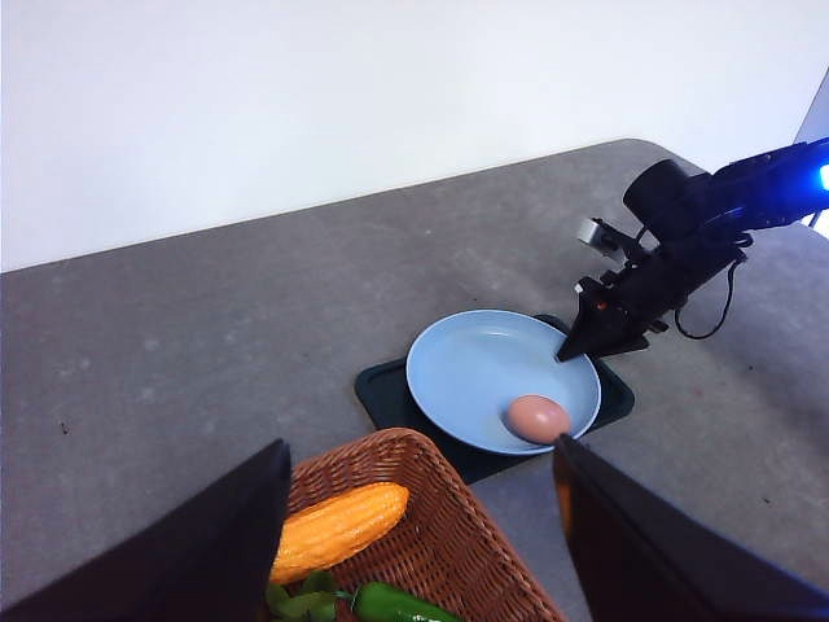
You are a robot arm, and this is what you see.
A guess about which side of the egg at (536,420) the yellow corn cob is on turned out correct. Which side was guessed, left or right? Answer in JSON. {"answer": "left"}
If the photo were rotated 90 degrees counterclockwise, would the green pepper at (378,601) appear below or above the egg at (536,420)? Answer in JSON. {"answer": "below"}
